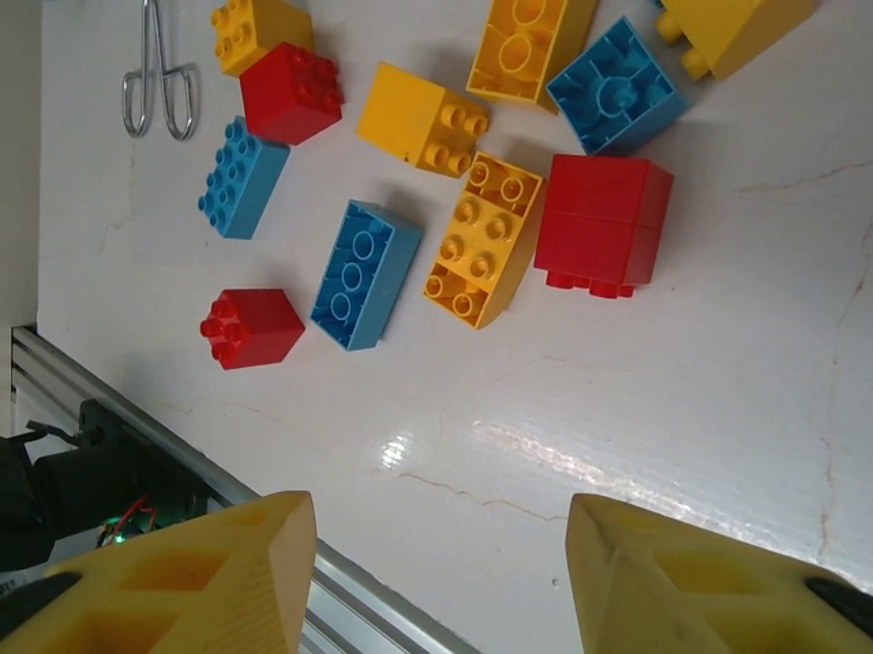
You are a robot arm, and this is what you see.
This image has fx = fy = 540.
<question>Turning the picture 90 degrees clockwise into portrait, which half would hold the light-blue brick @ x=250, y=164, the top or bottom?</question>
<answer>top</answer>
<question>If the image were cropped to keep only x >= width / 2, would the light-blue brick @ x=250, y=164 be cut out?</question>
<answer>yes</answer>
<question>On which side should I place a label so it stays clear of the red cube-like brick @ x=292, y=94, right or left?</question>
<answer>right</answer>
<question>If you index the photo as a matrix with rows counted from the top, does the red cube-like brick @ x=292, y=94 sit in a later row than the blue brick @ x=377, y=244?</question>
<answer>no</answer>
